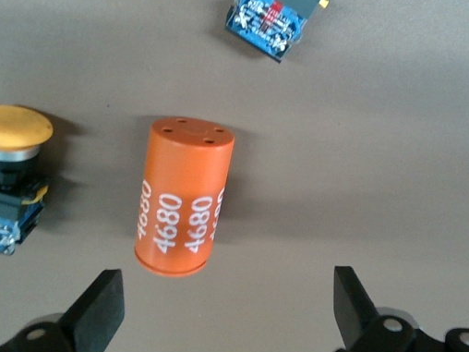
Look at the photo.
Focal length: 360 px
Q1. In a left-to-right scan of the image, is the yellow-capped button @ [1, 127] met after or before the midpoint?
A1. Before

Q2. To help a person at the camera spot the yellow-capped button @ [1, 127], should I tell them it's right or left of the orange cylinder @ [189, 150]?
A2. Left

